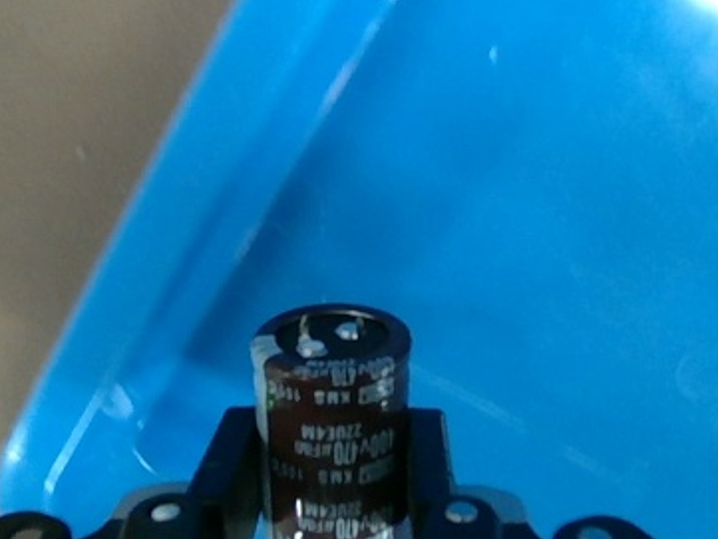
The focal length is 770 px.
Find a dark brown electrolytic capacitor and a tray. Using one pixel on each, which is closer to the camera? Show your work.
Dark brown electrolytic capacitor: pixel (333, 432), depth ≈ 13.6 cm
Tray: pixel (635, 162), depth ≈ 16.7 cm
Depths: 13.6 < 16.7
Closer to the camera: dark brown electrolytic capacitor
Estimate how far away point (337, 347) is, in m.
0.141
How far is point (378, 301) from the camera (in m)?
0.183
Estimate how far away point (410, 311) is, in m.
0.183
